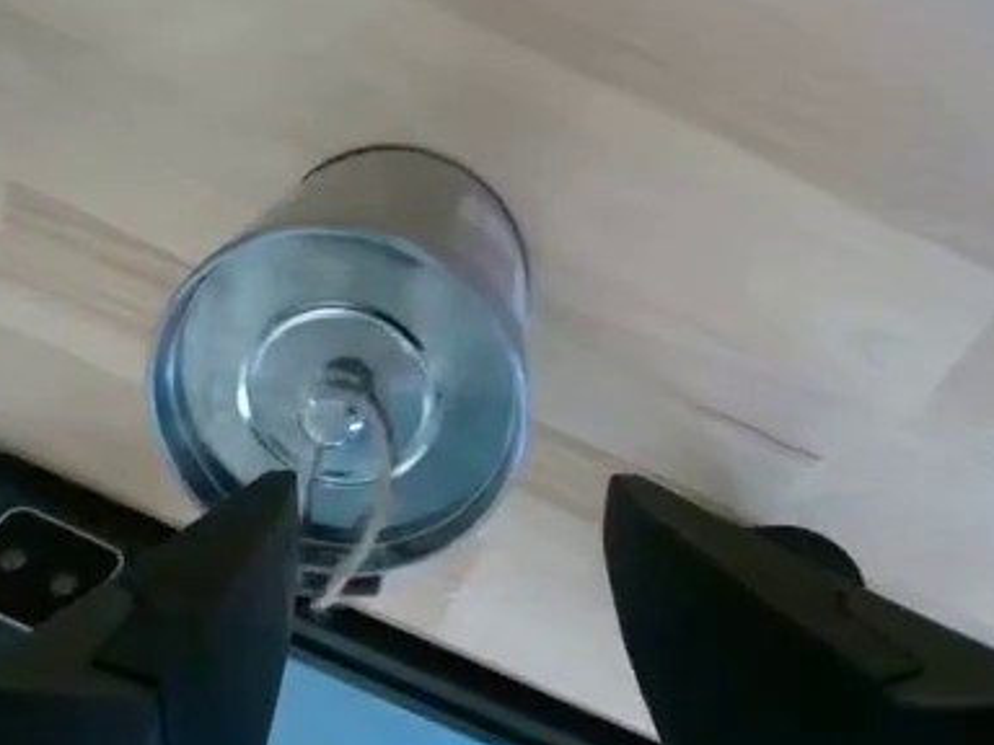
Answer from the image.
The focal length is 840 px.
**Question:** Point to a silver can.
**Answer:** (x=342, y=410)

